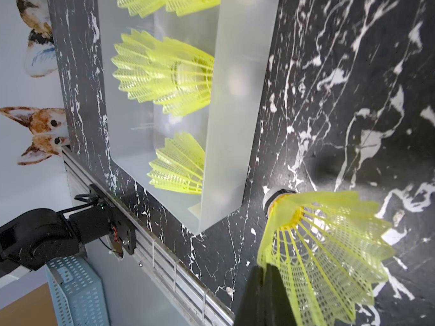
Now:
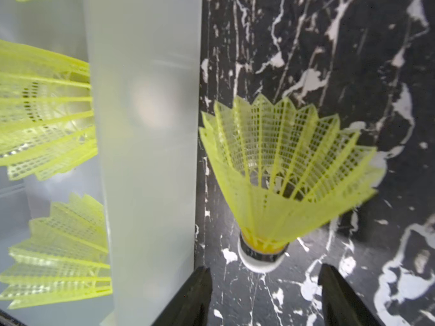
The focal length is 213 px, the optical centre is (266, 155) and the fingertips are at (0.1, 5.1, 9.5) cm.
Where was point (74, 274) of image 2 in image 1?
[181, 173]
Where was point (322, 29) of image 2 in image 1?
[349, 42]
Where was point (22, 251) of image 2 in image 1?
[160, 153]
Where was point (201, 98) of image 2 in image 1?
[265, 81]
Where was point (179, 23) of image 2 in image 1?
[259, 33]
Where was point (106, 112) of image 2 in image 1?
[216, 84]
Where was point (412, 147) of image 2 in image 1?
[401, 132]
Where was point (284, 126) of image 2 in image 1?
[315, 106]
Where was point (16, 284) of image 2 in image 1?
[155, 169]
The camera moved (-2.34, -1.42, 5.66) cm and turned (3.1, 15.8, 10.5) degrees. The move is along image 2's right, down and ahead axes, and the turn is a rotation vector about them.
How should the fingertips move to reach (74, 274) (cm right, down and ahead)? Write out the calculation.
In image 1: (181, 173)
Lens distortion: small, but non-square pixels can throw off triangulation
Depth by eye ≈ 11.4 cm
Right of the camera ≈ -10.3 cm
Down from the camera ≈ 5.9 cm
From the fingertips = (right, down, depth) − fingertips = (-10.3, 5.9, 11.4) − (0.1, 5.1, 9.5) = (-10.4, 0.8, 1.9) cm
Between the fingers? no
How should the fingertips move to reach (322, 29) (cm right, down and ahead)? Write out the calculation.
In image 1: (349, 42)
Lens distortion: small
Corrected for the turn = (349, 42) rotated by (-3.1, -15.8, -10.5) degrees = (267, 55)
Disparity in x = 267 − 322 = -55 px
Pixels from centre = 267 − 266 = 1 px
Depth = (focal length × move right − pixels from centre × move ahead) / disparity = (213 × (-2.34) − 1 × 5.66) / (-55) = (-498.42 − 5.66) / (-55) = -504.08 / (-55) = 9.2 cm
Right of the camera ≈ 2.4 cm
Down from the camera ≈ -5.1 cm
From the fingertips = (right, down, depth) − fingertips = (2.4, -5.1, 9.2) − (0.1, 5.1, 9.5) = (2.3, -10.2, -0.3) cm
Between the fingers? no
